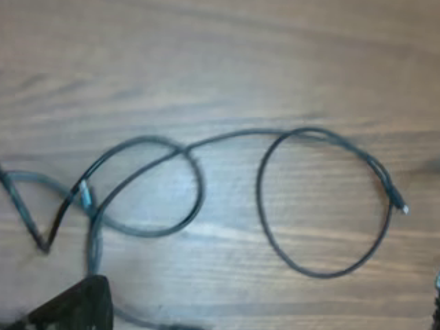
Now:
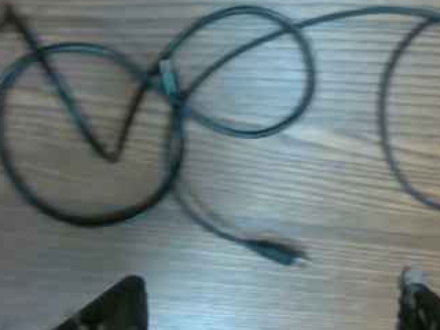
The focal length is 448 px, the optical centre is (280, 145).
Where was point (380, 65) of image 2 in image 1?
[253, 171]
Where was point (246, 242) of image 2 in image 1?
[160, 328]
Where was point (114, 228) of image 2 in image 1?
out of view
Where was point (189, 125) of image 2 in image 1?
[104, 232]
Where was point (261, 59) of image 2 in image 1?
[160, 175]
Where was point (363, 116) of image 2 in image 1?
[246, 211]
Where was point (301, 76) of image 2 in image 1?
[193, 185]
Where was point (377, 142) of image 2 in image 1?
[260, 230]
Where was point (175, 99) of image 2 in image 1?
[93, 211]
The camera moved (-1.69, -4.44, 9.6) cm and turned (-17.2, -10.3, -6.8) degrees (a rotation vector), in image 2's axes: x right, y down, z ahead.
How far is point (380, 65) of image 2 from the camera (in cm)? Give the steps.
Match in image 1: (253, 171)
Lens distortion: small
Corrected for the turn = (253, 171) rotated by (17.2, 10.3, 6.8) degrees = (340, 35)
Parallax in x = 340 − 380 = -40 px
Pixels from centre = 340 − 280 = 60 px
Depth = (focal length × move right − pixels from centre × move ahead) / parallax = (448 × (-1.69) − 60 × 9.6) / (-40) = (-757.12 − 576) / (-40) = -1333.12 / (-40) = 33.3 cm
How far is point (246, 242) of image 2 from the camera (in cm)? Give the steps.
Match in image 1: (160, 328)
Lens distortion: small
Corrected for the turn = (160, 328) rotated by (17.2, 10.3, 6.8) degrees = (238, 172)
Parallax in y = 172 − 242 = -70 px
Pixels from centre = 172 − 145 = 27 px
Depth = (focal length × move down − pixels from centre × move ahead) / parallax = (448 × (-4.44) − 27 × 9.6) / (-70) = (-1989.12 − 259.2) / (-70) = -2248.32 / (-70) = 32.1 cm
